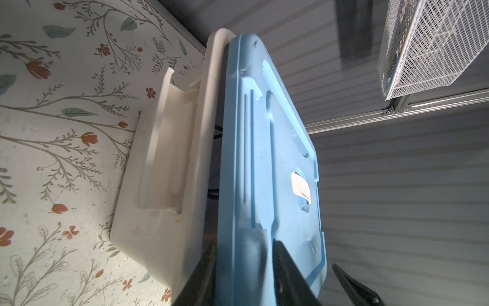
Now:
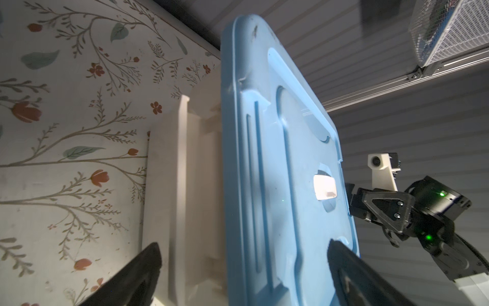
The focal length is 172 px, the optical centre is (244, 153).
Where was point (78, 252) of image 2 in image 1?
[57, 197]
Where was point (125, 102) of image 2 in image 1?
[123, 81]
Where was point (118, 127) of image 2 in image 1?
[114, 101]
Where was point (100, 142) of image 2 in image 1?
[95, 109]
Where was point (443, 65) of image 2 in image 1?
[411, 106]
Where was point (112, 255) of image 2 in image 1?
[88, 208]
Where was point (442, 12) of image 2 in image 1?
[395, 56]
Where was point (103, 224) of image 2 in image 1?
[85, 179]
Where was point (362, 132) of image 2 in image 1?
[341, 155]
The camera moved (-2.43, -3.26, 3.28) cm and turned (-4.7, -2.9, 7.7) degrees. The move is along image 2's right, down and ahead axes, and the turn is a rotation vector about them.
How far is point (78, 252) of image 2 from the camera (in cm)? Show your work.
Same point in image 1: (57, 197)
Lens distortion: small, but non-square pixels can throw off triangulation
Depth by eye ≈ 15.7 cm
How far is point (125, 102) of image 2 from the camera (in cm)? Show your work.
Same point in image 1: (123, 81)
Lens distortion: small, but non-square pixels can throw off triangulation
Depth by eye ≈ 21.0 cm
